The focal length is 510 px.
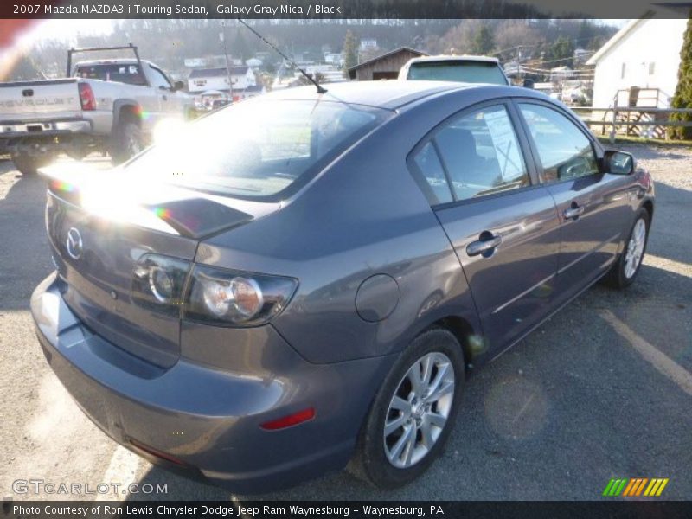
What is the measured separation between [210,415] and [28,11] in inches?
659

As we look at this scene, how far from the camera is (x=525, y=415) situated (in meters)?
2.76

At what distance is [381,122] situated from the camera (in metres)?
2.27

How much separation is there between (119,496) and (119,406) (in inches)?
27.4

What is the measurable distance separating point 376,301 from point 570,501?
1.28 meters

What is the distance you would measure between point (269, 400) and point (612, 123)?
15841 millimetres

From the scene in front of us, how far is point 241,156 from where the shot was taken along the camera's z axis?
2430 mm

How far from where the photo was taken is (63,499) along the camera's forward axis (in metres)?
2.23

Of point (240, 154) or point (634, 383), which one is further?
point (634, 383)

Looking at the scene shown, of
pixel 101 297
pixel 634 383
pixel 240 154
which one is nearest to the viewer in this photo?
pixel 101 297

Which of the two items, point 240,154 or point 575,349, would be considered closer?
point 240,154

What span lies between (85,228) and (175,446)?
0.95 metres

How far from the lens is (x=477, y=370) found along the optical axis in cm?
265

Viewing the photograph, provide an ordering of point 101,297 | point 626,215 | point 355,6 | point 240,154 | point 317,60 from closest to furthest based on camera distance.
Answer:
point 101,297, point 240,154, point 626,215, point 355,6, point 317,60

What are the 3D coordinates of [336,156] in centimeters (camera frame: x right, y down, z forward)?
(-4, -42, 210)

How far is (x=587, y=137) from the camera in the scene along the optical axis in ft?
11.8

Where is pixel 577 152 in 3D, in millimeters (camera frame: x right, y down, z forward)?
(1548, -715, 3426)

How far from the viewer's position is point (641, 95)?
3025 centimetres

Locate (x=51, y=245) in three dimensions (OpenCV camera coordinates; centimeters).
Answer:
(-141, -7, 246)

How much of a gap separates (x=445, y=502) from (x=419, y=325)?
0.81 meters

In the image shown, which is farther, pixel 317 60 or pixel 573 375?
pixel 317 60

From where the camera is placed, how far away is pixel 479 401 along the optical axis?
289 cm

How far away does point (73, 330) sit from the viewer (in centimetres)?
216
